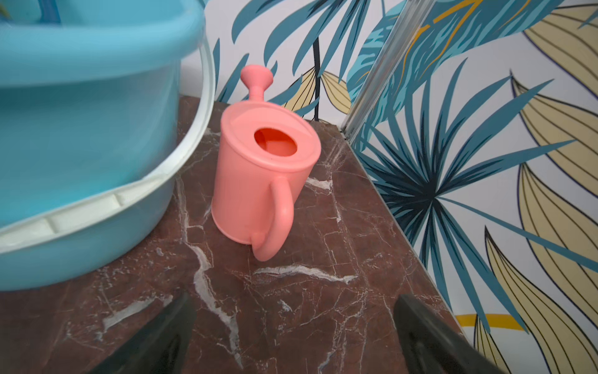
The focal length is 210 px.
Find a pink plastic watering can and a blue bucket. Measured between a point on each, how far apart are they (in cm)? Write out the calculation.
Pink plastic watering can: at (255, 175), depth ≈ 17.3 cm
Blue bucket: at (81, 129), depth ≈ 9.3 cm
Difference across the image ≈ 6.5 cm
Depth difference = 17.3 - 9.3 = 8.0 cm
Total distance = √(difference across the image² + depth difference²) = √(6.5² + 8.0²) = 10.3 cm
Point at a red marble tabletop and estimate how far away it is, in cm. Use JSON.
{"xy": [323, 291], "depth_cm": 23.8}
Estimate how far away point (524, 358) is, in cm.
26.4
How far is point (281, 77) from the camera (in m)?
0.451
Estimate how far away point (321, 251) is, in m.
0.272
